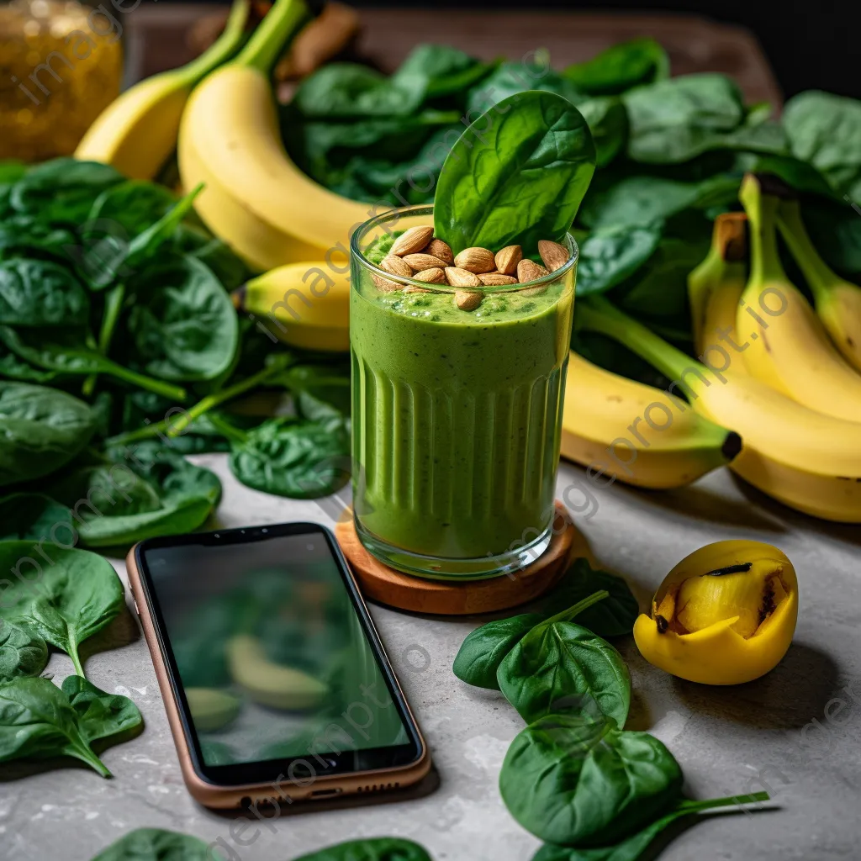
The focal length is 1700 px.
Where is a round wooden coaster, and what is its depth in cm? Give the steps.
Position in the image: (456, 592)
Edge pixels: (357, 579), (564, 571)
Span in the image = √((564 - 357)² + (579 - 571)²) = 207 px
Real span ≈ 7.8 cm
Depth = focal length · real span / span in the image = 1700 · 7.8 / 207 = 64.1 cm
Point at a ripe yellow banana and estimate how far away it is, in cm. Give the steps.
Position in the image: (647, 442)
Edge pixels: (566, 401), (722, 465)
Span in the image = √((722 - 566)² + (465 - 401)²) = 169 px
Real span ≈ 7.0 cm
Depth = focal length · real span / span in the image = 1700 · 7.0 / 169 = 70.4 cm
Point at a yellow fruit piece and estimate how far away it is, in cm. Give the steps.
Position in the image: (721, 614)
Edge pixels: (646, 658), (794, 571)
Span in the image = √((794 - 646)² + (658 - 571)²) = 172 px
Real span ≈ 6.1 cm
Depth = focal length · real span / span in the image = 1700 · 6.1 / 172 = 60.3 cm
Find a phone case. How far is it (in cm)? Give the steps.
Position in the image: (271, 788)
Edge pixels: (136, 610), (407, 785)
Span in the image = √((407 - 136)² + (785 - 610)²) = 323 px
Real span ≈ 10.5 cm
Depth = focal length · real span / span in the image = 1700 · 10.5 / 323 = 55.3 cm
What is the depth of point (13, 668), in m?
0.597
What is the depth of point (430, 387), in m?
0.602
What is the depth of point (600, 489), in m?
0.725
